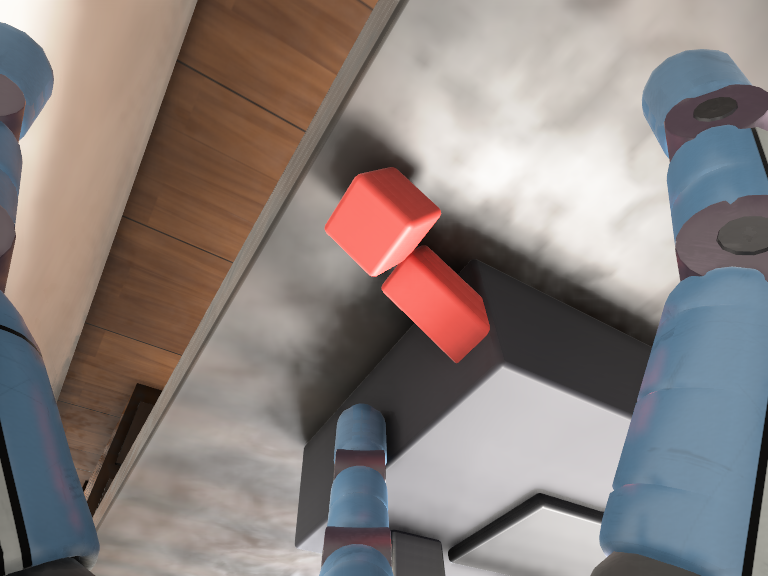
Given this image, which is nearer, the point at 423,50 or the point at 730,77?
the point at 730,77

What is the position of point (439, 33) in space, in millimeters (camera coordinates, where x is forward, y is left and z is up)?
(131, -14, 66)

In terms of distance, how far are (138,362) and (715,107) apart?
1.45m

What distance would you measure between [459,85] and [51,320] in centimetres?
85.8

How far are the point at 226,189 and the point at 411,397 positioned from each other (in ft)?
3.03

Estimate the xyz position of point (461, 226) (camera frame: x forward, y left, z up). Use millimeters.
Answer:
(171, -26, 21)

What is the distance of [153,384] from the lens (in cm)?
139.8

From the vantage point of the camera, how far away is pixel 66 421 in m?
1.50

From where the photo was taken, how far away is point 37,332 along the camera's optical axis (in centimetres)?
72.9

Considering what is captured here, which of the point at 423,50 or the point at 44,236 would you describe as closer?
the point at 423,50

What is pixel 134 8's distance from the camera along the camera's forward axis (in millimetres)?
488

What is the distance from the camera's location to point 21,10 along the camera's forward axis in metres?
0.28

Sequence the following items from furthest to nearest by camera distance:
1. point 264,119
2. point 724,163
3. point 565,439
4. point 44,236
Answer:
1. point 264,119
2. point 44,236
3. point 565,439
4. point 724,163

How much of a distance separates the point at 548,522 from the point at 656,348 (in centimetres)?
15.5

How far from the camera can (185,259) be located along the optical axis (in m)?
1.12

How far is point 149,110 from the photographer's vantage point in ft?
2.65

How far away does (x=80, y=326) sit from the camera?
118.7cm

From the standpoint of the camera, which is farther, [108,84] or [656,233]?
[108,84]

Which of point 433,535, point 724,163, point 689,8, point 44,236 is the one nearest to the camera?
point 724,163

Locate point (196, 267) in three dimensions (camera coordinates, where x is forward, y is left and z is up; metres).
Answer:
(1.135, 0.423, 0.046)

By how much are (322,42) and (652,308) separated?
789 mm

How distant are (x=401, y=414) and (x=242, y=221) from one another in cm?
94.9

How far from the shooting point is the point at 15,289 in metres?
0.52
